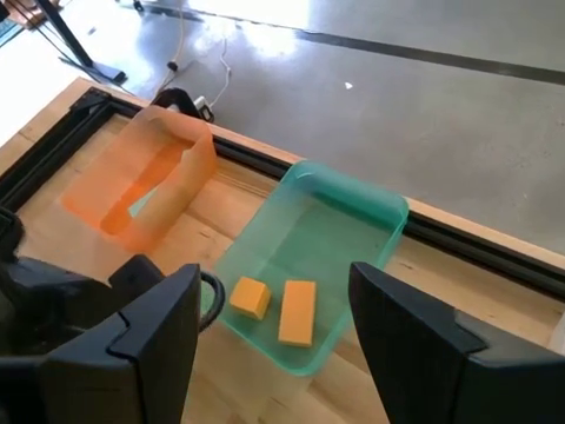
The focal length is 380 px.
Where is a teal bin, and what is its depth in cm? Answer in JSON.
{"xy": [327, 222], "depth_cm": 43.2}
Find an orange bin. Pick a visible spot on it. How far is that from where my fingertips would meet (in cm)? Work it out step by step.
Where the fingertips would meet: pixel (279, 278), depth ≈ 10.9 cm
Orange bin: pixel (139, 157), depth ≈ 56.7 cm
Ahead = object depth − fingertip depth = 56.7 − 10.9 = 45.8 cm
Right of the fingertips ≈ -16.3 cm
Down from the fingertips ≈ -10.1 cm
Straight-line distance = √(ahead² + right² + down²) = √(45.8² + (-16.3)² + (-10.1)²) = 49.7 cm
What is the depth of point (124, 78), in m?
2.53
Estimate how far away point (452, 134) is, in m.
1.58
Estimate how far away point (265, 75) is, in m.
2.13
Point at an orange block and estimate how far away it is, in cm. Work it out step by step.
Location: (299, 296)
Edges: (294, 345), (301, 281)
Size in pixels = √((301 − 294)² + (345 − 281)²) = 64 px
Actual size ≈ 6.3 cm
Depth = focal length × actual size ÷ size in pixels = 380 × 6.3 ÷ 64 = 37.4 cm
